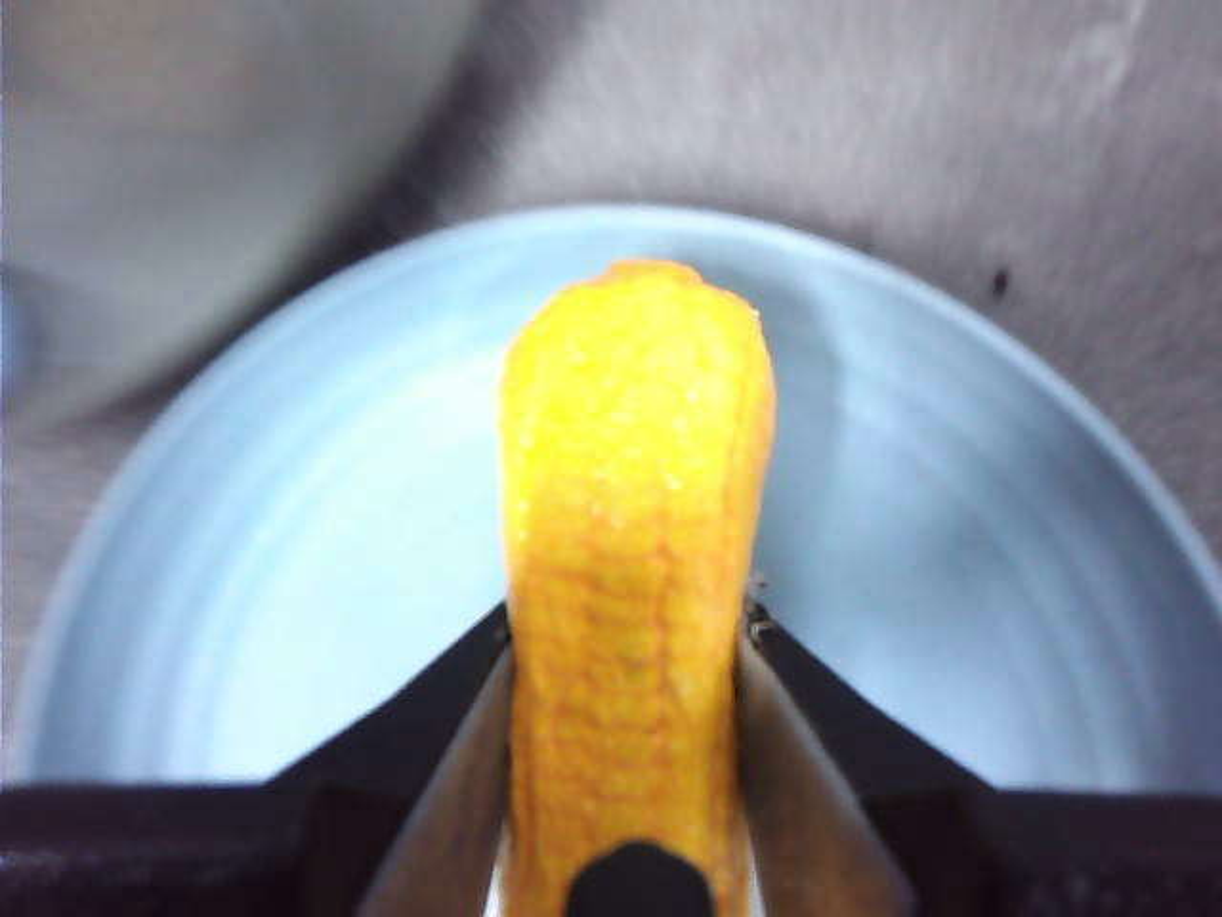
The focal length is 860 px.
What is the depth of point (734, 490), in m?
0.114
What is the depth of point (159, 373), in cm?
16.2
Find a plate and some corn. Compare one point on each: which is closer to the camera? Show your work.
Plate: at (289, 575), depth ≈ 16.5 cm
Corn: at (634, 554), depth ≈ 10.9 cm
Depths: 10.9 < 16.5
Closer to the camera: corn
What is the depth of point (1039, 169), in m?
0.156
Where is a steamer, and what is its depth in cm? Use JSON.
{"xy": [193, 155], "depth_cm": 12.3}
